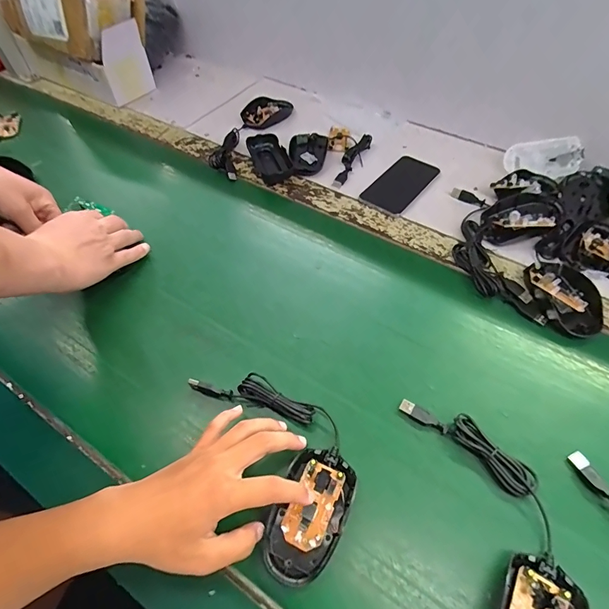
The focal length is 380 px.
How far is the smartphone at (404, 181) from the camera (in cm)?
57.9
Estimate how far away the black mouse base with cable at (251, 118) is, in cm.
65.5
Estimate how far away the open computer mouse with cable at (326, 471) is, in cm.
35.4
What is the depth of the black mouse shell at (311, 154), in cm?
61.9
